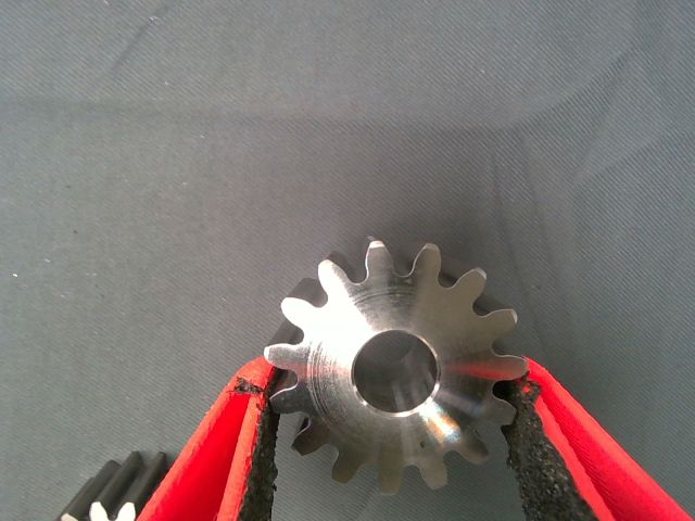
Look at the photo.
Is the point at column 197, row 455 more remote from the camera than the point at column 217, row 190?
no
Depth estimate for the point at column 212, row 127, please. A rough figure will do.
Maybe 0.12 m.
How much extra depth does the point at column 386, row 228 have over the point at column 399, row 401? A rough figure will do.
Roughly 0.05 m farther from the camera.
